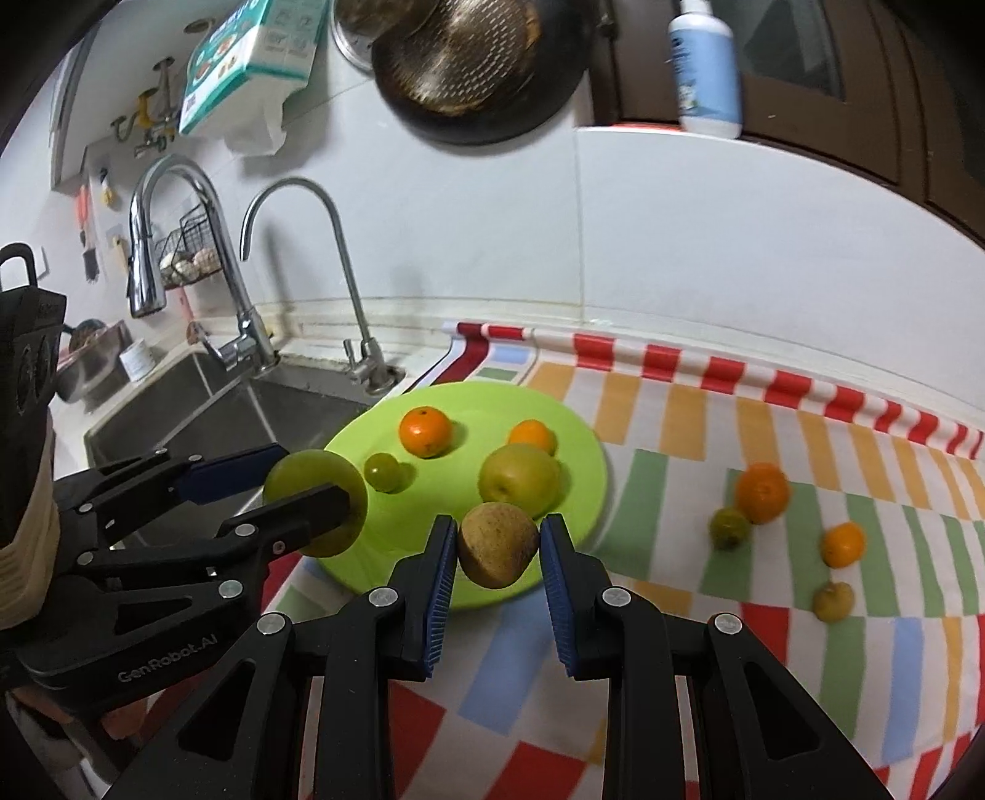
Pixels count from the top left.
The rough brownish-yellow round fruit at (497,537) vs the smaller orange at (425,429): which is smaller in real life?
The rough brownish-yellow round fruit

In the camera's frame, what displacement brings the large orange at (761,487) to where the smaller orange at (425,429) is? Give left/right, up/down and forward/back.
22.6 cm to the left, then 3.8 cm up, then 8.1 cm forward

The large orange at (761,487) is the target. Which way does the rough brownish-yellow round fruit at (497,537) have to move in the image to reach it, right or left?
Right

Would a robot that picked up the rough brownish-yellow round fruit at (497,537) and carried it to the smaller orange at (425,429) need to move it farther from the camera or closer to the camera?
Farther

